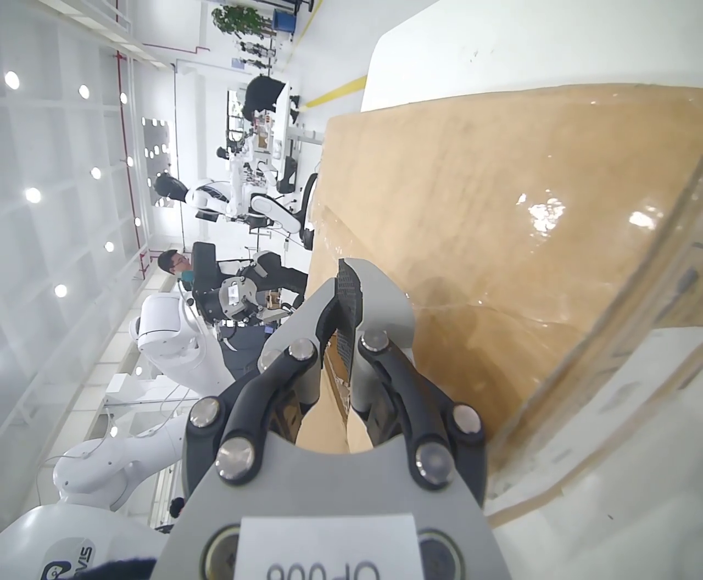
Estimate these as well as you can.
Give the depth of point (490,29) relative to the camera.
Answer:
Around 25.6 cm.
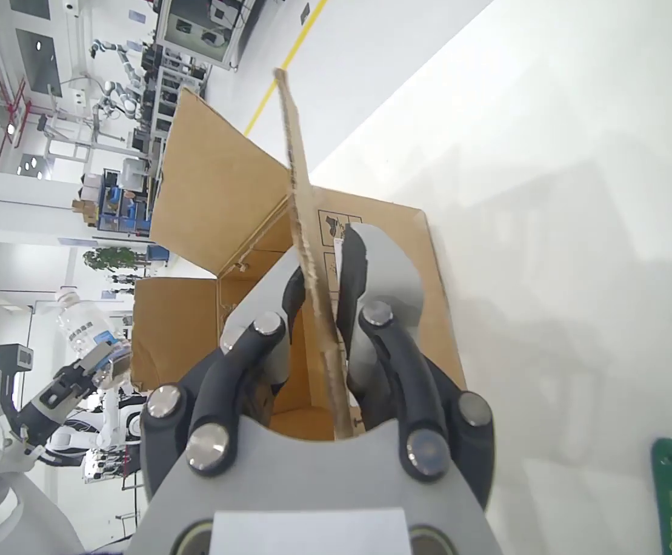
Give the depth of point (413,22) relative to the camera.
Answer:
Around 108.2 cm.
